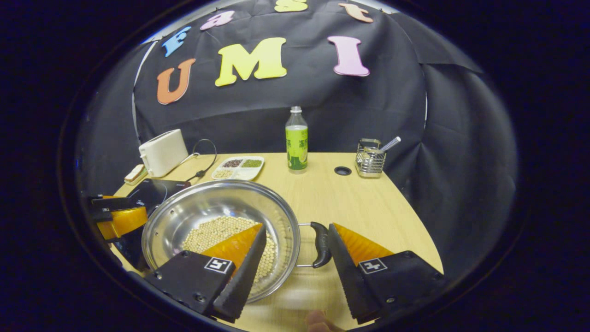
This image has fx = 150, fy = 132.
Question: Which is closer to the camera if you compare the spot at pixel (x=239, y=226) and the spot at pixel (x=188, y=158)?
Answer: spot at pixel (x=239, y=226)

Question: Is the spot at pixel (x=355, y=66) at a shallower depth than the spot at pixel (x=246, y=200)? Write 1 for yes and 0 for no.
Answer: 0

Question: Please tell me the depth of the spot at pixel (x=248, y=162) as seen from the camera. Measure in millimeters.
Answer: 506

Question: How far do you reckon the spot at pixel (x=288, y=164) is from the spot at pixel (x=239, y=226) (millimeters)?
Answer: 266

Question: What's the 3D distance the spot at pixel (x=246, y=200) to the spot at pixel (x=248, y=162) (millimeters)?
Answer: 273

